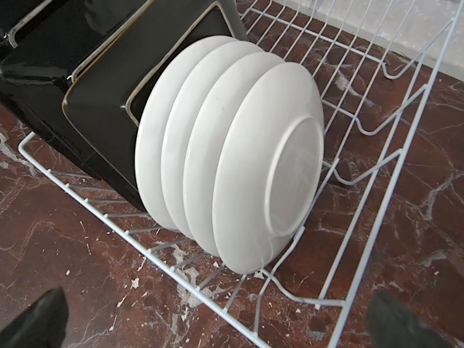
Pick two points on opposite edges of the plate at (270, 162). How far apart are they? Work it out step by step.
True size ≈ 18.9 cm
Edge pixels: (244, 273), (294, 63)
Size in pixels = √((294 − 244)² + (273 − 63)²) = 216 px
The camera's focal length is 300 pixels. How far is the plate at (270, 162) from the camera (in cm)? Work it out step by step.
Distance from the camera = focal length × true size / size in pixels = 300 × 18.9 / 216 = 26.2 cm
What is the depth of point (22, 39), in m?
0.25
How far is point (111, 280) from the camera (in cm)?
35.6
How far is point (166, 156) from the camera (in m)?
0.25
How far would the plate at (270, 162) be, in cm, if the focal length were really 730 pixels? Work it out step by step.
Distance from the camera = focal length × true size / size in pixels = 730 × 18.9 / 216 = 63.9 cm
